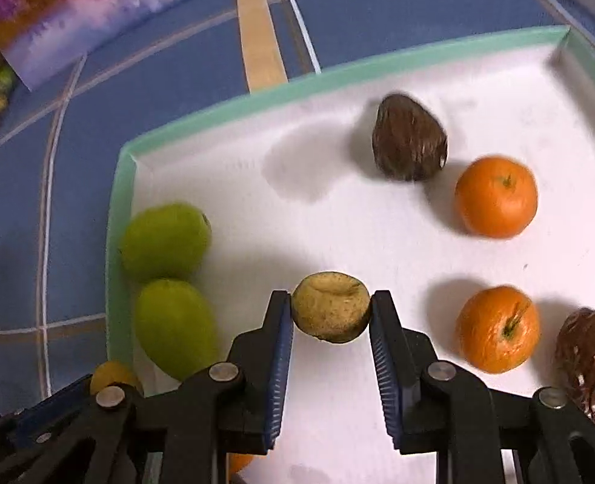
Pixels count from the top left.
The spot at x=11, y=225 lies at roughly 27.1 centimetres from the camera.
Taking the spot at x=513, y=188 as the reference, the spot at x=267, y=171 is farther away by 7.3 centimetres.
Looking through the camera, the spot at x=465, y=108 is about 18.5 centimetres away.
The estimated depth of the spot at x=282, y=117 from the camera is 20.7 centimetres.
